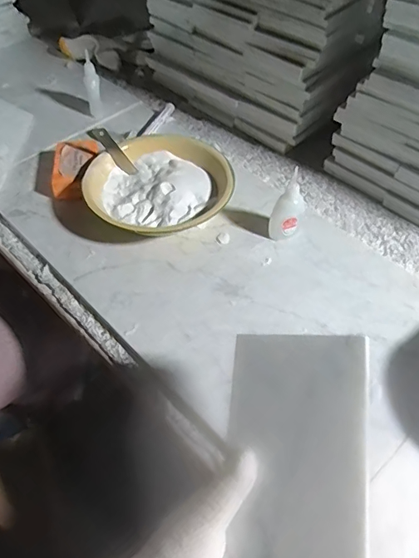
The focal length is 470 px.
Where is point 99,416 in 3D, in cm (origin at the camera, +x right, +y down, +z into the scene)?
(-35.5, 44.3, 150.9)

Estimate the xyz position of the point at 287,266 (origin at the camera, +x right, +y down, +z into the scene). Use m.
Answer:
(0.093, -0.014, 0.566)

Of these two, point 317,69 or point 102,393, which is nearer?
point 317,69

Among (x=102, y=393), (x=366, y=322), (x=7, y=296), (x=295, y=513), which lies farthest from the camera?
(x=102, y=393)

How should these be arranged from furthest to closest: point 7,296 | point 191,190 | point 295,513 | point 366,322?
point 7,296
point 191,190
point 366,322
point 295,513

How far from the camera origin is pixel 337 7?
547mm

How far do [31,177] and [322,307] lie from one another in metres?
0.441

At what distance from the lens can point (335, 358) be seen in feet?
1.130

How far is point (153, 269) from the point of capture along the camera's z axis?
564 millimetres

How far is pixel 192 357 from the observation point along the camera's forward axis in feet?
1.632

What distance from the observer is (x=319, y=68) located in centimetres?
62.1

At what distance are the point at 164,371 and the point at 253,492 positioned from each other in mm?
172

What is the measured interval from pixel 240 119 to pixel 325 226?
23.6 centimetres

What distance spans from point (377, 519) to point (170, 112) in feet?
2.070

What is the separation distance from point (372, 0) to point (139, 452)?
1.342 m

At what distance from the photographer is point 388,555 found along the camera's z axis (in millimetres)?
379

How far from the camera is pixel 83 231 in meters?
0.626

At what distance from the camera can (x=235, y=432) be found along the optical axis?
357 millimetres

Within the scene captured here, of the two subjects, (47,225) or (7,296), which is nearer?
(47,225)

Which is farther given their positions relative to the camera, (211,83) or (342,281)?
(211,83)

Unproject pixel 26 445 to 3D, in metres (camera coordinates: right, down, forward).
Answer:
(-0.371, 0.337, 0.944)

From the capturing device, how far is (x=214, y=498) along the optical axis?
0.327 metres

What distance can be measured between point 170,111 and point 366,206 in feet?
1.133
